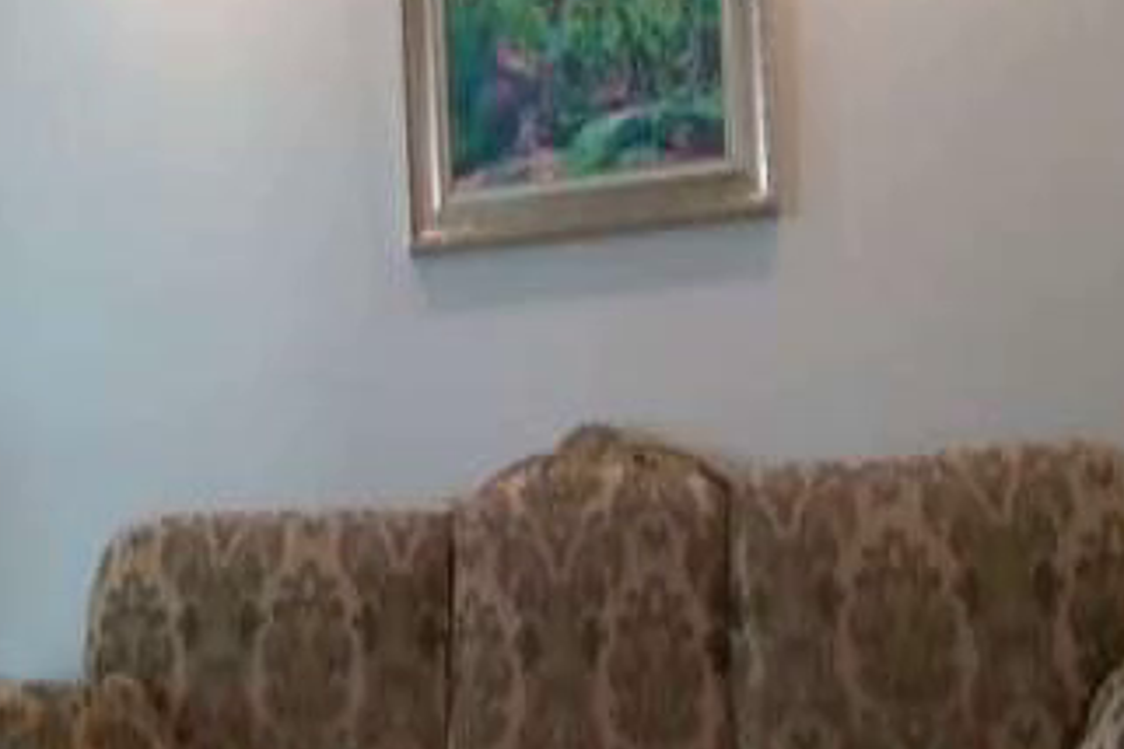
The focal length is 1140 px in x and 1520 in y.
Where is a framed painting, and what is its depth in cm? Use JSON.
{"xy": [583, 29], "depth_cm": 244.5}
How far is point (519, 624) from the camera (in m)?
2.102
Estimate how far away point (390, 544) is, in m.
2.189
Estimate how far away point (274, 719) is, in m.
2.112
